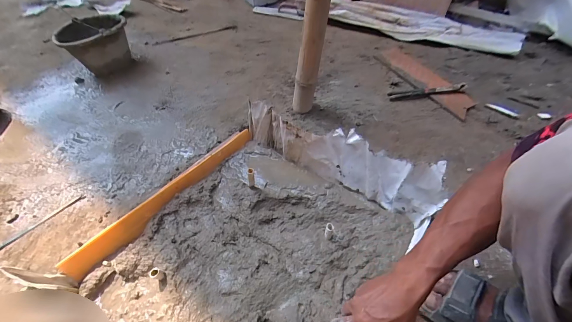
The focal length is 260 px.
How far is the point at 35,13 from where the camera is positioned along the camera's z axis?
4.937 feet

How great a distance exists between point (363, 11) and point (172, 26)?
0.976 m

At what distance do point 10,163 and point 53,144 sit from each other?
0.356 feet

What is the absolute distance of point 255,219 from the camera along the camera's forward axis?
65.0 cm

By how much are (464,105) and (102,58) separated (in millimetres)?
1281

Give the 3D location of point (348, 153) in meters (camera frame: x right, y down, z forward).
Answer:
(0.152, -0.017, 0.631)

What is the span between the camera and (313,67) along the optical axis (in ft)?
2.373

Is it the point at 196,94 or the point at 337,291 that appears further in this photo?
the point at 196,94

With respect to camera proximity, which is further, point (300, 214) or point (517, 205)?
point (300, 214)

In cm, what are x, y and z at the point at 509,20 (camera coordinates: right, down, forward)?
(98.5, -61.8, 114.8)

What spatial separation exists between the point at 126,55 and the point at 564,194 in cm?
127.7

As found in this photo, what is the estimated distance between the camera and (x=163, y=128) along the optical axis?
0.823 m

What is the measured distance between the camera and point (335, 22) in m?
1.246

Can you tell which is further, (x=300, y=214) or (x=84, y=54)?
(x=84, y=54)

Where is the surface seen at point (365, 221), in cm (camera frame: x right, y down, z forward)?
(19.0, 14.6, 62.4)

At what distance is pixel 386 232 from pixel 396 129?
350 mm

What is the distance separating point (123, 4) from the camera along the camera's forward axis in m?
1.395

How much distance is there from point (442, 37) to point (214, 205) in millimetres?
1127

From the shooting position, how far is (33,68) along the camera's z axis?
1.092m

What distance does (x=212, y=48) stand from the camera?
45.19 inches

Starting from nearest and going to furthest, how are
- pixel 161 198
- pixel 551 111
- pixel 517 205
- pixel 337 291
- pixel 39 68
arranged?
pixel 517 205
pixel 337 291
pixel 161 198
pixel 551 111
pixel 39 68

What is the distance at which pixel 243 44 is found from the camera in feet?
3.888

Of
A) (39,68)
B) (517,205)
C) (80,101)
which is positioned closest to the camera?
(517,205)
